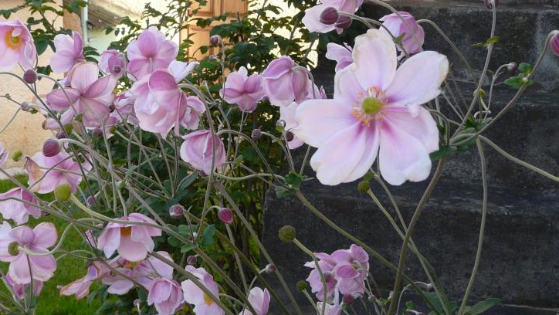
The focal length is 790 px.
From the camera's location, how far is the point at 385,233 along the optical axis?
6.97ft

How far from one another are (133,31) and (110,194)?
1443 mm

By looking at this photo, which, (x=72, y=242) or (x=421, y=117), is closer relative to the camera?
(x=421, y=117)

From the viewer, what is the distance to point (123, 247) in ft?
3.78

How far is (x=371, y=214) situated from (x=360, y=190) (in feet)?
3.53

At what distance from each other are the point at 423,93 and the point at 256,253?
2144mm

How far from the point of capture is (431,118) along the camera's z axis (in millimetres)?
841

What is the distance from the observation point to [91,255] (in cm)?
127

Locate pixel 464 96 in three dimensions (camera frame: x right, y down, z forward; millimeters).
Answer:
(528, -175, 2340)

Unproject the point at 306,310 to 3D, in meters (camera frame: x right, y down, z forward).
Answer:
(0.07, 0.39, 2.02)

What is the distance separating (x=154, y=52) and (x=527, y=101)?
1304mm

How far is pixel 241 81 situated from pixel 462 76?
1.37 m

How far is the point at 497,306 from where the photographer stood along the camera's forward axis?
2.07m

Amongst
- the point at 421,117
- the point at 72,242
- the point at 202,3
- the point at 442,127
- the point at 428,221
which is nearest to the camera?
the point at 421,117

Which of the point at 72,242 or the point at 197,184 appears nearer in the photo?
the point at 197,184

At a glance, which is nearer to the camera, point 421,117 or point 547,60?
point 421,117

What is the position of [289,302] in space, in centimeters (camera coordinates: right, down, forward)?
(3, 37, 204)

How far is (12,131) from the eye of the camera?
6234 millimetres

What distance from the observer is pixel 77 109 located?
137cm

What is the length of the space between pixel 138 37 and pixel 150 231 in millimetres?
399

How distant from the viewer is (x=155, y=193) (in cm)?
144

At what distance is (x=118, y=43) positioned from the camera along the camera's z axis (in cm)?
269

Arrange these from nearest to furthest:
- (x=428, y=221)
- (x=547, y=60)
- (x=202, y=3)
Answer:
(x=428, y=221), (x=547, y=60), (x=202, y=3)
